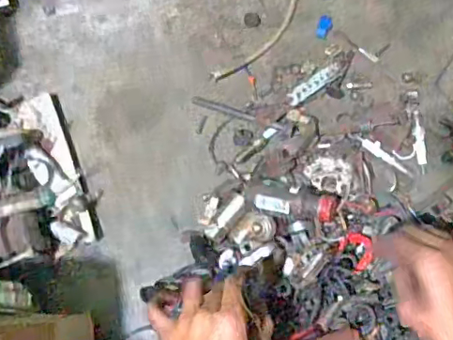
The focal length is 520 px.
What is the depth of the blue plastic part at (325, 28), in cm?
65.2
